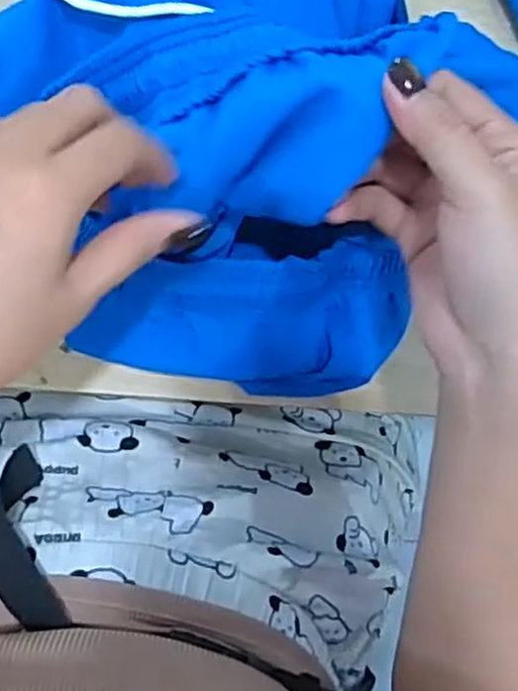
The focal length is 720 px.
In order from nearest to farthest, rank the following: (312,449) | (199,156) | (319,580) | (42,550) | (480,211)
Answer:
(480,211) < (199,156) < (42,550) < (319,580) < (312,449)

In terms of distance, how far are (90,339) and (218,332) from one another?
0.218 ft

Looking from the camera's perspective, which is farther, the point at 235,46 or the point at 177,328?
the point at 177,328

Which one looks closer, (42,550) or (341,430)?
(42,550)

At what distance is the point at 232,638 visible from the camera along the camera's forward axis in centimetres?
36.2

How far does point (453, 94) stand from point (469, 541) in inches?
7.30

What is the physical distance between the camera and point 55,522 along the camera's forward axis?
0.369 m

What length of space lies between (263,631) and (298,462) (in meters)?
0.125

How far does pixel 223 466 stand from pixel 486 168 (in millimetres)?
244

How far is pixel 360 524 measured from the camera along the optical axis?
1.527 ft

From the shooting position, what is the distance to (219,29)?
0.322m

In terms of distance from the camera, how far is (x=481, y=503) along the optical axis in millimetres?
305

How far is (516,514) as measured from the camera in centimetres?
29.7

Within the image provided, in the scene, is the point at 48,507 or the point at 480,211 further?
the point at 48,507

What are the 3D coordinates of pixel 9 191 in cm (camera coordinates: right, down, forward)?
(-8.1, -5.0, 23.2)

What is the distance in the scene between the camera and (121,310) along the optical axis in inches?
14.49

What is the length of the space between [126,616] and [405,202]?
0.234m

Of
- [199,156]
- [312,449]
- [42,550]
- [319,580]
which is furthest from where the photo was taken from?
[312,449]

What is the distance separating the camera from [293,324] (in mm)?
381

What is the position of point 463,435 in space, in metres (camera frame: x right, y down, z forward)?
(0.084, 0.037, 0.300)

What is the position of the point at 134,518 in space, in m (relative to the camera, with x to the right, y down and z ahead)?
(-0.065, 0.090, 0.378)

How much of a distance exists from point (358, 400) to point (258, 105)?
0.199 meters

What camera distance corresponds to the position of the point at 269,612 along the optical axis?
38.9cm
